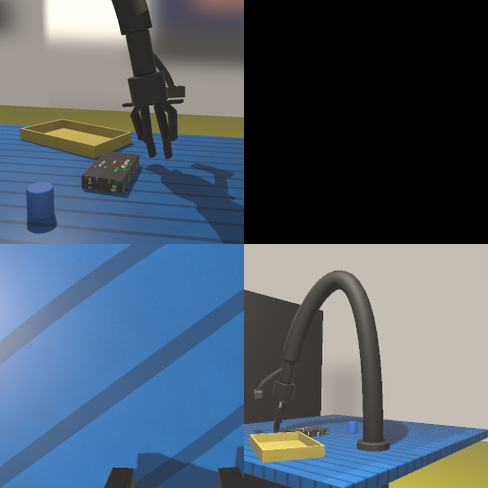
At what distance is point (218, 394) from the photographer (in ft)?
0.419

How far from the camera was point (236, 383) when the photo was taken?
0.417 ft

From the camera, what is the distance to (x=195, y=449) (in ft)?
0.427

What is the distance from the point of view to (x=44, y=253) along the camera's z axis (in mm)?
119

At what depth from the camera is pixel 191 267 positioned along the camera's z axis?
0.121 meters

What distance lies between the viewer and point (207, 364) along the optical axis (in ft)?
0.413

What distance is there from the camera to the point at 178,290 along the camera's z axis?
0.122 m

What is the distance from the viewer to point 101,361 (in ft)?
0.409
